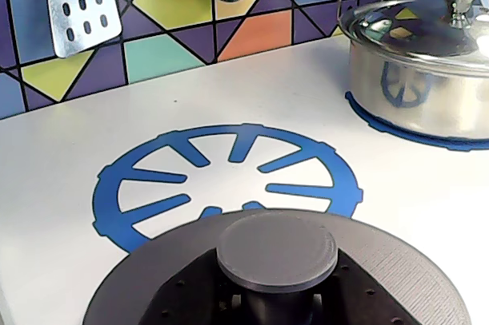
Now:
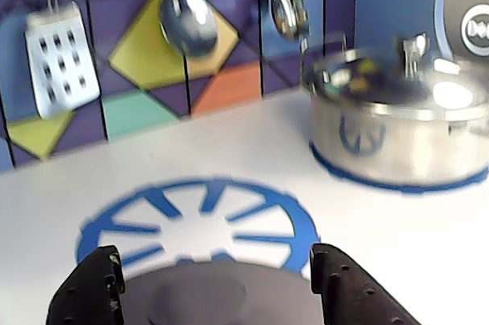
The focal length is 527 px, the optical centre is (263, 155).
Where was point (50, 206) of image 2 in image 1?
[68, 152]
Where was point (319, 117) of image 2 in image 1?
[359, 65]
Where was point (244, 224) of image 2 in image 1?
[278, 175]
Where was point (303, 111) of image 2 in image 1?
[336, 60]
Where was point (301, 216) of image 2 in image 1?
[340, 168]
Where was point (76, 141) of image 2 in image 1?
[96, 85]
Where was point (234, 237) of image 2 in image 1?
[268, 189]
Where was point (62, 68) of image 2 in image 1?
[83, 6]
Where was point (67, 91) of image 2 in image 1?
[87, 29]
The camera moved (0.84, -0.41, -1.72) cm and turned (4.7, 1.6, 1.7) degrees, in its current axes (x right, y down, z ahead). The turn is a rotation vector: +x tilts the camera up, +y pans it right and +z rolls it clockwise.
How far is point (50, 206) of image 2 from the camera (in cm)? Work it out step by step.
Match in image 1: (68, 152)
Lens distortion: too large to triangulate
Depth: about 23.9 cm
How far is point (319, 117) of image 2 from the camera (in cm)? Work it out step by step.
Match in image 1: (359, 65)
Lens distortion: small
Corrected for the turn = (359, 65) rotated by (-4.7, -1.6, -1.7) degrees = (341, 107)
Disparity in x = 341 - 319 = 22 px
Pixels from centre = 341 - 263 = 78 px
Depth = (focal length * move right - pixels from centre * move ahead) / disparity = (527 * 0.84 - 78 * (-1.72)) / 22 = (442.68 - (-134.16)) / 22 = 576.84 / 22 = 26.2 cm
